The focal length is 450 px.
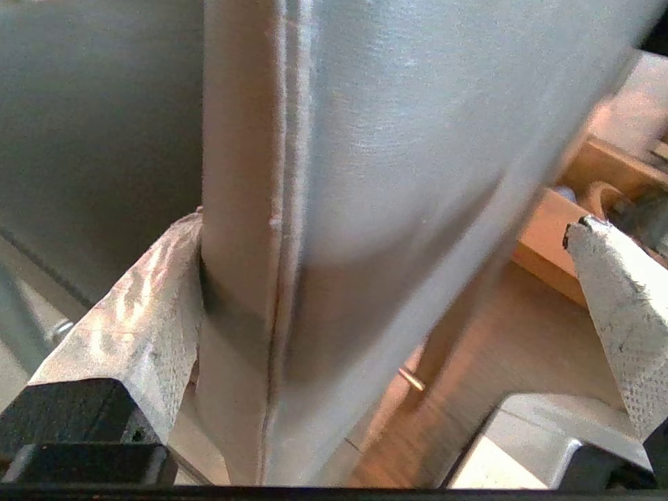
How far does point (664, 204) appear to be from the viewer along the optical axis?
79.7cm

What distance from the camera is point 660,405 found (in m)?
0.084

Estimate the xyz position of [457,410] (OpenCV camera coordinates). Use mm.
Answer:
(224, 290, 801)

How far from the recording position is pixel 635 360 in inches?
3.65

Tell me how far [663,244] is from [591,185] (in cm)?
17.9

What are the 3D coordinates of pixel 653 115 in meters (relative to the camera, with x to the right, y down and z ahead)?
(0.719, -0.305, 0.976)

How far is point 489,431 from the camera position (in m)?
0.537

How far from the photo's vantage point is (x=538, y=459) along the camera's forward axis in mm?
508

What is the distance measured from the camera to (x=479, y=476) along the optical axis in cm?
50.6

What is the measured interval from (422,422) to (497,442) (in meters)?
0.270

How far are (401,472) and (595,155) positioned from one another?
71.4 centimetres

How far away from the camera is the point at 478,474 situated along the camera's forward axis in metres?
0.507

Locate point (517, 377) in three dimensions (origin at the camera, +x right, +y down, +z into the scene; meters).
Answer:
(0.348, 0.241, 0.833)

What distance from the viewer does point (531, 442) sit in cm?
52.0

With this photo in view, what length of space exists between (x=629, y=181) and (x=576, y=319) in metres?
0.297

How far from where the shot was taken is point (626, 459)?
0.517 meters
